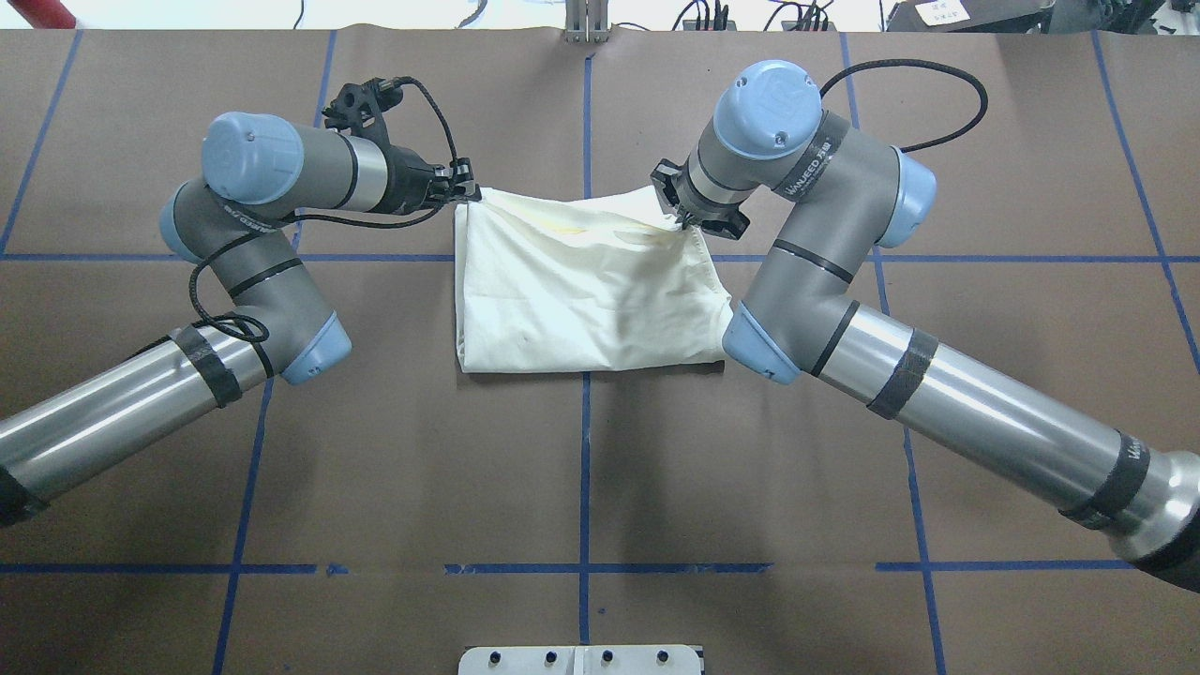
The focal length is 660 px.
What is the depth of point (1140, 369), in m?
0.854
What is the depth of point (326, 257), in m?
0.894
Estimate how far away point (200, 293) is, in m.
0.884
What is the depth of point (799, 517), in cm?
78.4
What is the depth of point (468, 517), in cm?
77.6
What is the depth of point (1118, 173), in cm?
95.8
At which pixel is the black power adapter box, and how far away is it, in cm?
(906, 16), 112.0 cm
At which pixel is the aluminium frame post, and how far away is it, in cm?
(586, 21), 99.2 cm
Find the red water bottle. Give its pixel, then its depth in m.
(40, 14), 1.124 m
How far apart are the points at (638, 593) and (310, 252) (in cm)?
61.8
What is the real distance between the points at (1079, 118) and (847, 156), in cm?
71.1
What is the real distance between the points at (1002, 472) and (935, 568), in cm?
30.2
